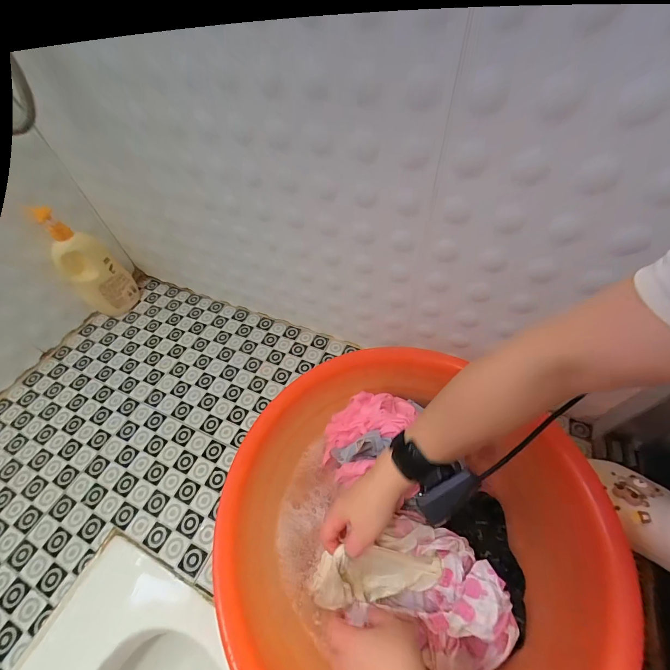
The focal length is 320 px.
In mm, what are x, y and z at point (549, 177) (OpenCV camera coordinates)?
(219, -161, 325)

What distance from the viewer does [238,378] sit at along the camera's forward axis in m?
0.697

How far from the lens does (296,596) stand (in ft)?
1.452

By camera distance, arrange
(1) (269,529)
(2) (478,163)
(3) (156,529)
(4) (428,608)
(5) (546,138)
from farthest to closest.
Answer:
(3) (156,529) → (1) (269,529) → (4) (428,608) → (2) (478,163) → (5) (546,138)

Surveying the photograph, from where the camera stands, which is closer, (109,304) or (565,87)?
(565,87)

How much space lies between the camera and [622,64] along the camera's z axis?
0.251 m

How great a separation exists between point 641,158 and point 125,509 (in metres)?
0.833

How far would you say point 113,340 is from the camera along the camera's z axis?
802 mm

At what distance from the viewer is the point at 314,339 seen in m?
0.755

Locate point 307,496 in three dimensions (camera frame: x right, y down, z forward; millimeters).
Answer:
(-45, 264, 519)

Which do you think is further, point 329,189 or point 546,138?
point 329,189

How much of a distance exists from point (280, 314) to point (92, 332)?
500 mm

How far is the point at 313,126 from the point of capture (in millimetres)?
414

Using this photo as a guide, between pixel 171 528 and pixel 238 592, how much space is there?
207 millimetres

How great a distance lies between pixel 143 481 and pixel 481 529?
576mm

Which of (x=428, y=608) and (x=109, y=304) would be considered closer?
(x=428, y=608)

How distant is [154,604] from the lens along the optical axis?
0.464 m

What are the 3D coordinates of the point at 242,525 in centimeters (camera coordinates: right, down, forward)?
(-12.9, 26.7, 44.5)

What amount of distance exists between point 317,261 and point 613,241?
408 millimetres

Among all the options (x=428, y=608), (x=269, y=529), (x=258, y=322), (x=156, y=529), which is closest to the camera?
(x=428, y=608)

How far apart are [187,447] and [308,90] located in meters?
0.612

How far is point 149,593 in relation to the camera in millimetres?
473

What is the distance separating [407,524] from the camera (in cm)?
44.0
